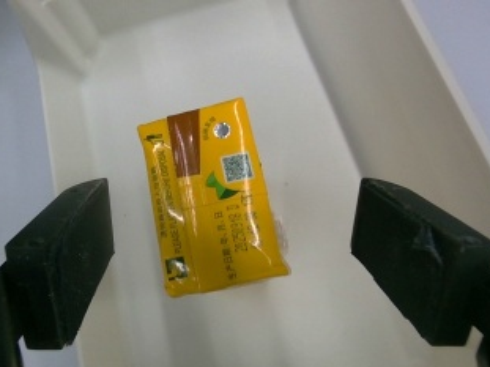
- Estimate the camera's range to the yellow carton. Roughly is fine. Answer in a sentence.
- The image puts the yellow carton at a depth of 4 in.
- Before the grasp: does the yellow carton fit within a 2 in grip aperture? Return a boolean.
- true
